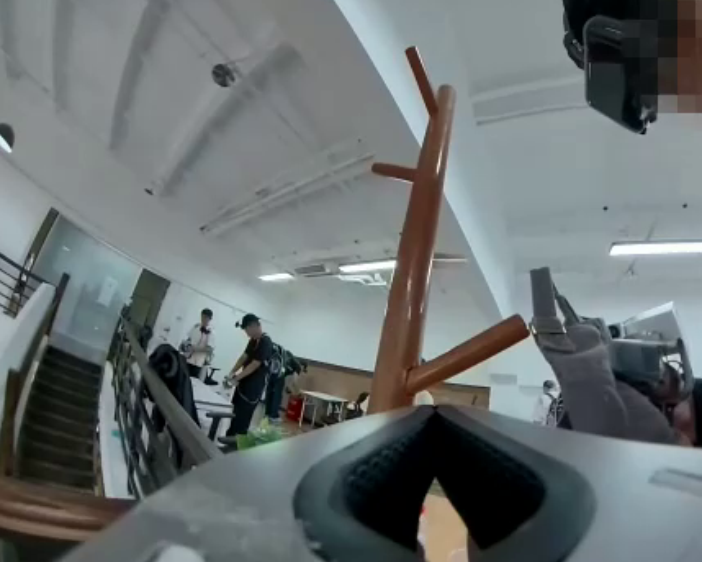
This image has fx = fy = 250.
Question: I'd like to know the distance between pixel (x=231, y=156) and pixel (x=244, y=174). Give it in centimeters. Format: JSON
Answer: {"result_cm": 33}

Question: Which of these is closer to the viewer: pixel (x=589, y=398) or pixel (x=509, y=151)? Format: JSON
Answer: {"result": "pixel (x=589, y=398)"}

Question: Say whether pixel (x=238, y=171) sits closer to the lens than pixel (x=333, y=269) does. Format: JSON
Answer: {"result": true}

